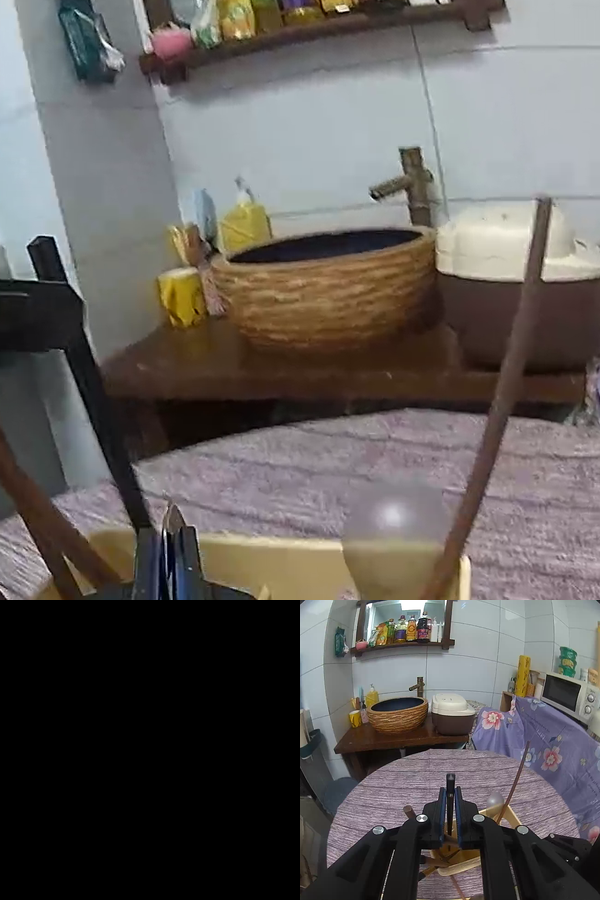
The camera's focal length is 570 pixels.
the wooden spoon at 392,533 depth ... 0.171 m
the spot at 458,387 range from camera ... 0.708 m
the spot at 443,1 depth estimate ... 0.950 m
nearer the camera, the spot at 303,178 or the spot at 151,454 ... The spot at 151,454
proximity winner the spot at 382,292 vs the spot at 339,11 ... The spot at 382,292
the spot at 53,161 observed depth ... 0.898 m
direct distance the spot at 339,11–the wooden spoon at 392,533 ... 1.044 m
